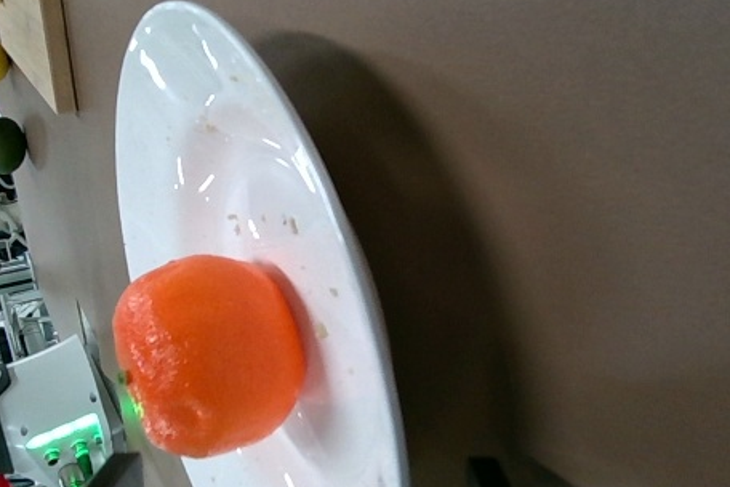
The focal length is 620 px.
Suppose the robot wants the orange at [208, 345] dead centre in its view. Should it rotate the camera right or left?
Left.
Which vertical edge of the picture, right or left, is furthest from the orange at [208, 345]?
Right.
